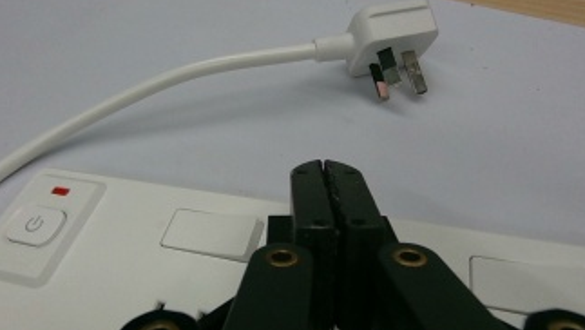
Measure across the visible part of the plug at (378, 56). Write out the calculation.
Physical size ≈ 4.0 cm
Edge pixels: (372, 8), (385, 99)
Apparent size = √((385 - 372)² + (99 - 8)²) = 92 px
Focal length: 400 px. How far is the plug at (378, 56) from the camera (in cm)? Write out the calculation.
Distance = focal length × physical size / apparent size = 400 × 4.0 / 92 = 17.4 cm
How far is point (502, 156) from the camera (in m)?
0.15
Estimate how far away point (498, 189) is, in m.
0.14
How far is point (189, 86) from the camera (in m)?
0.20
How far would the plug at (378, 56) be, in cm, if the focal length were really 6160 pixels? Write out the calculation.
Distance = focal length × physical size / apparent size = 6160 × 4.0 / 92 = 267.8 cm
